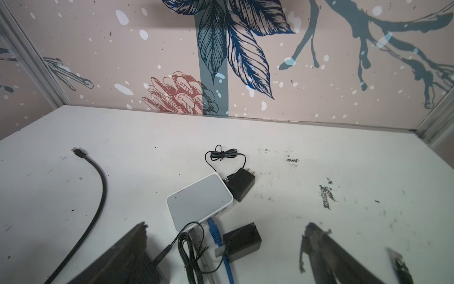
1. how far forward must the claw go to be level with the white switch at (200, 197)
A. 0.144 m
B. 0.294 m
A
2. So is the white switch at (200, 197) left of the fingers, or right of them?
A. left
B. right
A
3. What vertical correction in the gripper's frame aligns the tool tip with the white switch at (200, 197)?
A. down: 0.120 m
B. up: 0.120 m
A
